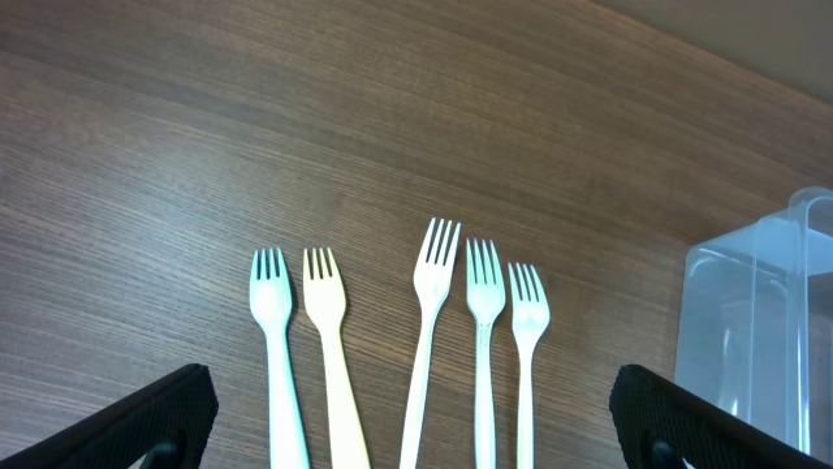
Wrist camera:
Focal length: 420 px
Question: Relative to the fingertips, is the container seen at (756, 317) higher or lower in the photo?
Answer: higher

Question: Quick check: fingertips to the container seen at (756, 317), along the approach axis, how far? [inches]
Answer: ~5.7in

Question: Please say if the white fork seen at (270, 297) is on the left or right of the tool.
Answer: left

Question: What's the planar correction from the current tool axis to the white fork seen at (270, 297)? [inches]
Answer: 3.7in left, 3.2in down

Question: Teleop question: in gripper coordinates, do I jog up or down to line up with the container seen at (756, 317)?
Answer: down

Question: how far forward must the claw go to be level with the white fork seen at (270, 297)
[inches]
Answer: ~6.0in

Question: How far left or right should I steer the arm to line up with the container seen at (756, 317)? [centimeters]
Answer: 21.7cm right

